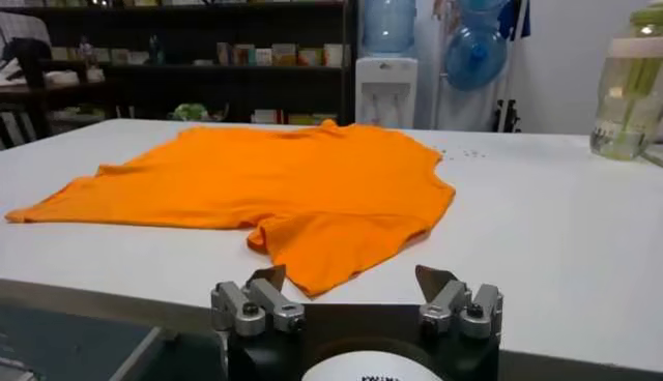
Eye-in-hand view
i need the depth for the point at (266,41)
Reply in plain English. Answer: In this image, the depth of the point at (266,41) is roughly 206.2 cm.
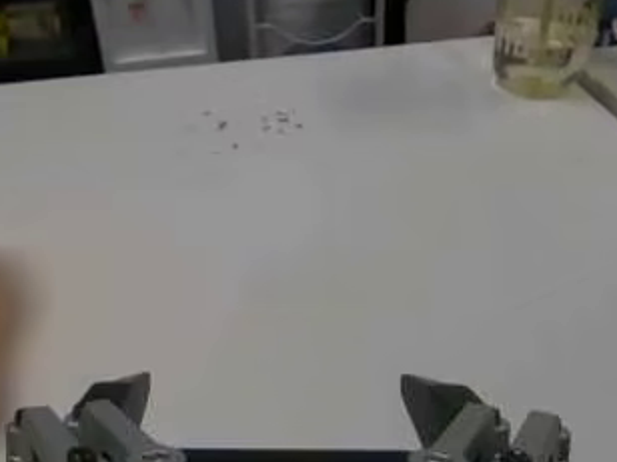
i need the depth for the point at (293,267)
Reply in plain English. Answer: In this image, the depth of the point at (293,267) is roughly 43.2 cm.
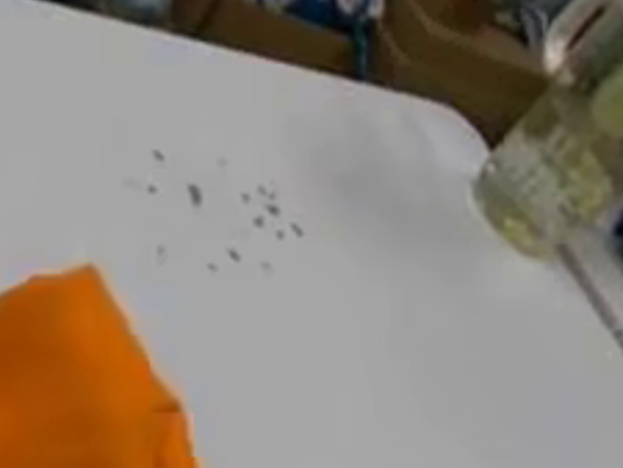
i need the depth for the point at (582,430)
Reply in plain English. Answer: In this image, the depth of the point at (582,430) is roughly 58.3 cm.
